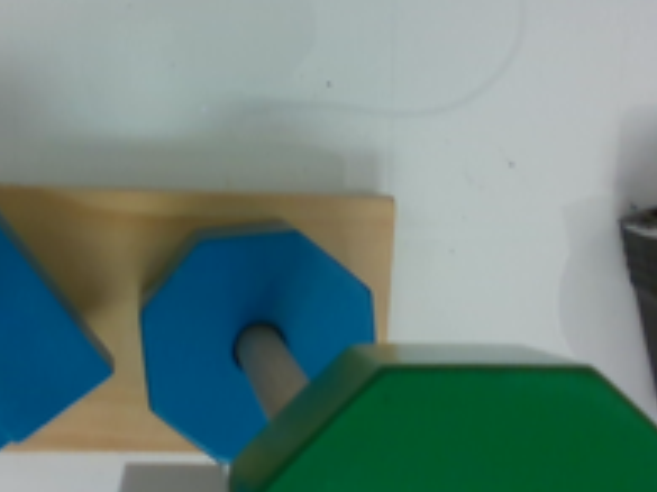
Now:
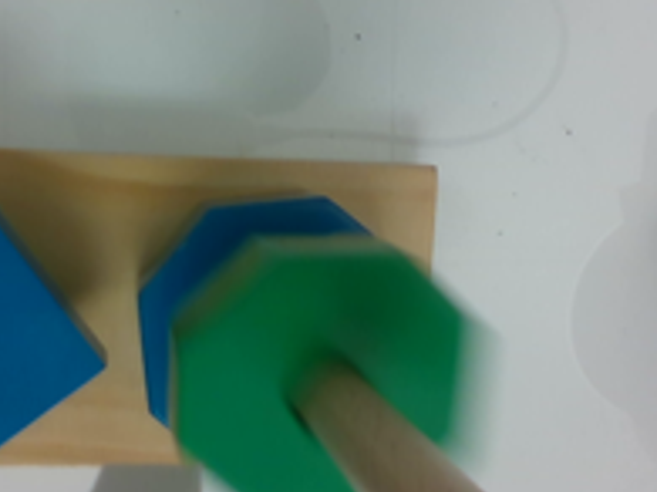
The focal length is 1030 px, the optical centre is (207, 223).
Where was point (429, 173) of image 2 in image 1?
[388, 203]
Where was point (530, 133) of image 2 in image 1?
[478, 165]
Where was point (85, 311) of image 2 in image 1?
[95, 324]
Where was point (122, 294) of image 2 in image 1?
[126, 310]
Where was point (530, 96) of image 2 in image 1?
[478, 133]
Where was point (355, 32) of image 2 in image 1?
[326, 80]
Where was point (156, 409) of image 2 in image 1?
[155, 404]
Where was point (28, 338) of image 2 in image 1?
[49, 350]
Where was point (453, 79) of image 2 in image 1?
[411, 119]
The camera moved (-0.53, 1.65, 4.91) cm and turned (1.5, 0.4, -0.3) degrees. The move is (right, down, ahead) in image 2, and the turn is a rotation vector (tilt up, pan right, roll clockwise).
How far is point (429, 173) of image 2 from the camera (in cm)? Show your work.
Match in image 1: (388, 203)
Lens distortion: small
With the camera's turn undone = (388, 203) rotated by (-1.5, -0.4, 0.3) degrees = (381, 231)
Parallax in y = 231 − 173 = 58 px
Pixels from centre = 231 − 223 = 8 px
Depth = (focal length × move down − pixels from centre × move ahead) / parallax = (1030 × 1.65 − 8 × 4.91) / 58 = (1699.5 − 39.28) / 58 = 1660.22 / 58 = 28.6 cm
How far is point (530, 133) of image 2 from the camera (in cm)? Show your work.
Match in image 1: (478, 165)
Lens distortion: small
With the camera's turn undone = (478, 165) rotated by (-1.5, -0.4, 0.3) degrees = (470, 193)
Parallax in x = 470 − 530 = -60 px
Pixels from centre = 470 − 207 = 263 px
Depth = (focal length × move right − pixels from centre × move ahead) / parallax = (1030 × (-0.53) − 263 × 4.91) / (-60) = (-545.9 − 1291.33) / (-60) = -1837.23 / (-60) = 30.6 cm
